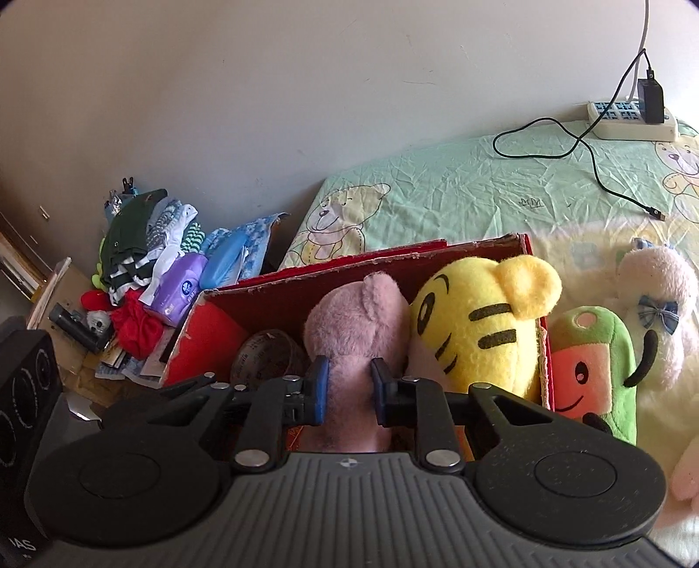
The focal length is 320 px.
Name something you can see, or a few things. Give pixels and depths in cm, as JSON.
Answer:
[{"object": "pink plush bear", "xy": [356, 328], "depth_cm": 14.0}, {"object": "yellow striped plush tiger", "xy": [476, 323], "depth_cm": 13.1}, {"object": "red cardboard box", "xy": [350, 266], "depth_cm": 23.1}]

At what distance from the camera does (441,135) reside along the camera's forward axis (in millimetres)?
544

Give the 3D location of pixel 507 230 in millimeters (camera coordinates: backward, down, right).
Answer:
(-356, -63, 188)

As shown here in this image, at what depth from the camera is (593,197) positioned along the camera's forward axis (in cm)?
31.7

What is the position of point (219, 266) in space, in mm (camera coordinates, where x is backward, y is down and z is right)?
(-601, -33, -255)

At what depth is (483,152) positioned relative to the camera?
481mm

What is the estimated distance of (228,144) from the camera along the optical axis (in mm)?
658

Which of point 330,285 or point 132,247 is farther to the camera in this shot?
point 132,247

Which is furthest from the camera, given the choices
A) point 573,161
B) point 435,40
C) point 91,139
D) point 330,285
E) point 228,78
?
point 91,139

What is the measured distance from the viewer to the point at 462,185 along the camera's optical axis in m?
0.450

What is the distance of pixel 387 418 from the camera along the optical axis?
0.319 feet

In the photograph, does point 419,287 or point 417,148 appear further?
point 417,148

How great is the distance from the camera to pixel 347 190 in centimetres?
58.5

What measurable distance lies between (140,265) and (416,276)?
0.652m

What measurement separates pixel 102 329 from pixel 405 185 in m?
0.971

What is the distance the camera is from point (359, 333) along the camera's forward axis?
13.9cm

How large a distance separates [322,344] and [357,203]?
432 millimetres

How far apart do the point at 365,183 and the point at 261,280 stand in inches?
14.45
